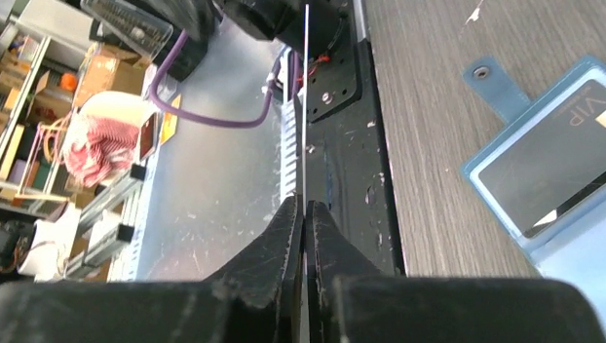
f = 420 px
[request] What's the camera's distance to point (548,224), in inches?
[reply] 8.9 inches
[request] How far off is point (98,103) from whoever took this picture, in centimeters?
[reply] 151.9 centimeters
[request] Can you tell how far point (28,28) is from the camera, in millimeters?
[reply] 3761 millimeters
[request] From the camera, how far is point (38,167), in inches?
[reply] 137.1 inches
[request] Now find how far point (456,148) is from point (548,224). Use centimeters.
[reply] 8.9 centimeters
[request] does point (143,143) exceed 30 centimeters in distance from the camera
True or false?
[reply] true
